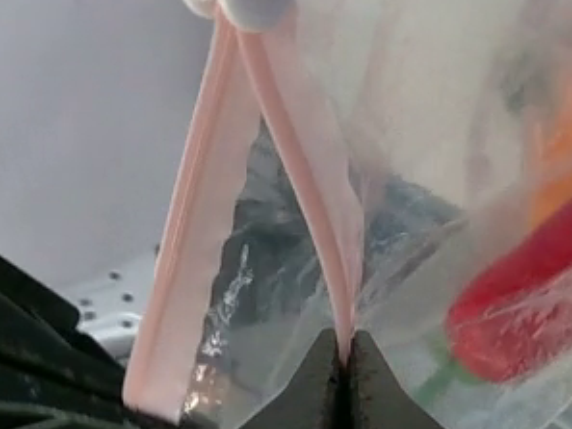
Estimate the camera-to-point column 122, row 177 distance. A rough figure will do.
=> around 0.82 m
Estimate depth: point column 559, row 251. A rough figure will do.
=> around 0.21 m
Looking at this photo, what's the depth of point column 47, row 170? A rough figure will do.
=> around 0.78 m
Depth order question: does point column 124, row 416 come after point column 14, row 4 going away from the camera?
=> no
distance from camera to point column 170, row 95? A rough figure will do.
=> around 0.81 m
